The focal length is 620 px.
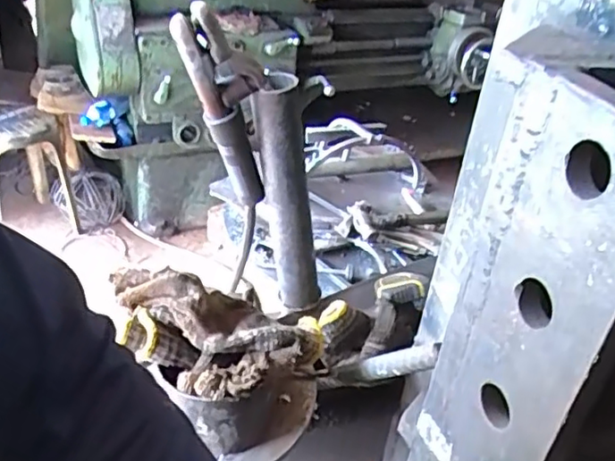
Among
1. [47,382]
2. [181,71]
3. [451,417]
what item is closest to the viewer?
[47,382]

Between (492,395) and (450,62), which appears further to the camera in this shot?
(450,62)

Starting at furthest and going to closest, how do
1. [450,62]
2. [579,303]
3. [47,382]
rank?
[450,62]
[579,303]
[47,382]

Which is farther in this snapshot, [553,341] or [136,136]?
[136,136]

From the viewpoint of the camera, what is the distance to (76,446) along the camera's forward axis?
30.5 cm

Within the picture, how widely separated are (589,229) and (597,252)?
1.3cm

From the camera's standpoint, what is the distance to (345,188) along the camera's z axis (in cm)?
109.1

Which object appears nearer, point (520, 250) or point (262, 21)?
point (520, 250)

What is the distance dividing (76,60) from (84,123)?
269 millimetres

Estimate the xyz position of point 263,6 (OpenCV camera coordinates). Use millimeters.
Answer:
(-154, -778, 2139)

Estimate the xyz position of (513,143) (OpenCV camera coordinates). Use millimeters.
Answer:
(128, -54, 381)

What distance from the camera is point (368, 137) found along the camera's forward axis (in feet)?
3.252

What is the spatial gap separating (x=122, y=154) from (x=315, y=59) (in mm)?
769

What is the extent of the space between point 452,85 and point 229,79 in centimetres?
196.3

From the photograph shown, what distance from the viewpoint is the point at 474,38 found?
2.244 m

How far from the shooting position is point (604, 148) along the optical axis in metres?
0.320

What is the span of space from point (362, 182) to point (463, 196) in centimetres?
52.5

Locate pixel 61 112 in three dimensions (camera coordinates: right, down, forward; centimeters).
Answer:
(-88.3, -42.5, 221.3)

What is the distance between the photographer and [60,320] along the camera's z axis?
12.53 inches

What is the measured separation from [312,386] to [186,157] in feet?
5.679

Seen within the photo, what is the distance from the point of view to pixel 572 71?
0.349m

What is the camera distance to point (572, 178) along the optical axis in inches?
13.38

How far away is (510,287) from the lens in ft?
1.316
